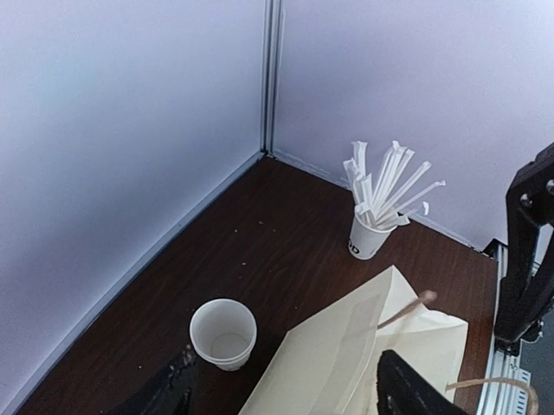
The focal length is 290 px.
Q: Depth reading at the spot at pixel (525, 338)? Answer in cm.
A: around 45.9 centimetres
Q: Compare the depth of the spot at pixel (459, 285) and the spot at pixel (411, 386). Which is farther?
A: the spot at pixel (459, 285)
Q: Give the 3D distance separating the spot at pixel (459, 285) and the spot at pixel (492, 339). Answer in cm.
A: around 14.5 centimetres
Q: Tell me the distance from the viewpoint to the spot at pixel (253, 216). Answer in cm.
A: around 65.4 centimetres
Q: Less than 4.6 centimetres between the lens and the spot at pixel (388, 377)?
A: no
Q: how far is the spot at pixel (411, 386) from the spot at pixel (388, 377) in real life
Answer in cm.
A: around 1.5 centimetres
